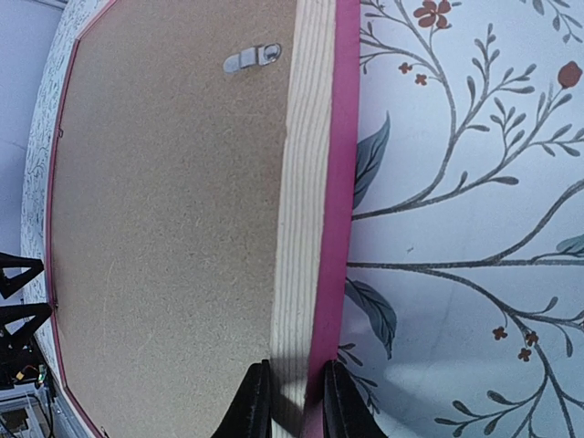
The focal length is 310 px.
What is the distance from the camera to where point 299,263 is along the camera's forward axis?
83 millimetres

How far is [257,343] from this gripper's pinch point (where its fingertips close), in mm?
20

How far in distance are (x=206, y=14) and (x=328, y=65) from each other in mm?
91

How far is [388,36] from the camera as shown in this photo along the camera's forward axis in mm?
89

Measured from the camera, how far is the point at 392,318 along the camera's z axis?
0.288ft

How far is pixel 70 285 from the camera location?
0.728 ft

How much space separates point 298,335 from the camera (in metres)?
0.083

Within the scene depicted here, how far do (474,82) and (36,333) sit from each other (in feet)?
2.291

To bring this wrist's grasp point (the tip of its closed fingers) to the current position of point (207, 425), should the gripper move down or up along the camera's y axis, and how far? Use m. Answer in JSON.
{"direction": "down", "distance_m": 0.047}

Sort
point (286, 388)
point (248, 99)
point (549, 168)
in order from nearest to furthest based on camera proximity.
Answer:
point (549, 168) → point (286, 388) → point (248, 99)

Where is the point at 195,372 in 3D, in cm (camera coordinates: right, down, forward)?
(-4.4, 7.0, 12.5)

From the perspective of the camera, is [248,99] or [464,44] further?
[248,99]

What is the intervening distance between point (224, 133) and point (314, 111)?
1.87 inches

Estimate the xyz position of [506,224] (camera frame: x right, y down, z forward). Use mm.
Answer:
(57, 2, 71)

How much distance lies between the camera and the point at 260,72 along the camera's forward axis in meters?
0.106

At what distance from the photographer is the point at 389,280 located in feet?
0.291

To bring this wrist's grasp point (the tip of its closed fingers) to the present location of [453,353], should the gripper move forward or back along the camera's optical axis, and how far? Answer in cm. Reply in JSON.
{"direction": "back", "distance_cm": 1.7}

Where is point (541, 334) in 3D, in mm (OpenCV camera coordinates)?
(68, 32, 63)

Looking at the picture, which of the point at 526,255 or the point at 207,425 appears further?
the point at 207,425

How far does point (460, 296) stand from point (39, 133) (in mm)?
593

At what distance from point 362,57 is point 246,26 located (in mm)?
52

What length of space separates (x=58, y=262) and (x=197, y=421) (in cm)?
22.3

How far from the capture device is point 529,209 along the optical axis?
0.067 meters

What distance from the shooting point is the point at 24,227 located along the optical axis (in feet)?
1.487

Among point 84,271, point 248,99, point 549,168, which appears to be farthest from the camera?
point 84,271

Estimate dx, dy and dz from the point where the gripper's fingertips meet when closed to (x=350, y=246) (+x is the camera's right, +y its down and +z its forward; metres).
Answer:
(0.016, -0.043, 0.003)

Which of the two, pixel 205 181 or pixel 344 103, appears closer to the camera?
pixel 344 103
